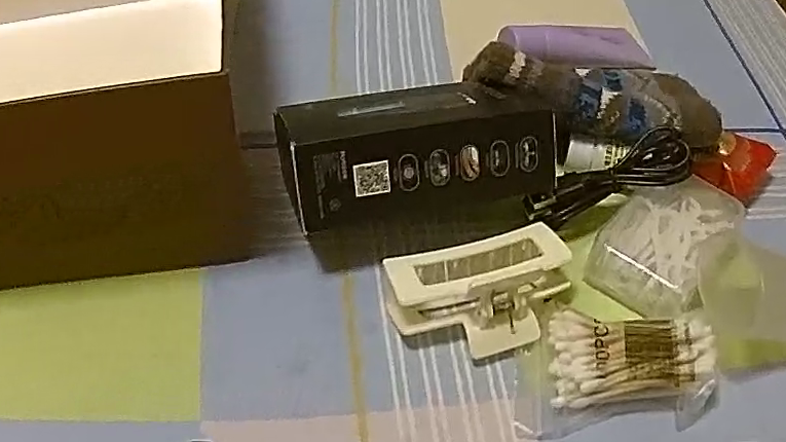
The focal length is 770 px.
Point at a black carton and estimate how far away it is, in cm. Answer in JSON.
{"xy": [418, 173], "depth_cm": 35.0}
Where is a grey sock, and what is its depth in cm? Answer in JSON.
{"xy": [598, 101], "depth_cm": 40.2}
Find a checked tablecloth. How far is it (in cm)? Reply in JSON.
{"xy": [393, 435], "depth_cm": 31.8}
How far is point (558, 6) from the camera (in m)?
0.544
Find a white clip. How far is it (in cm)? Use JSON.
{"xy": [480, 286], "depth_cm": 33.4}
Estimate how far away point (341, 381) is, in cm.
33.2
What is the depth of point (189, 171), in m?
0.311
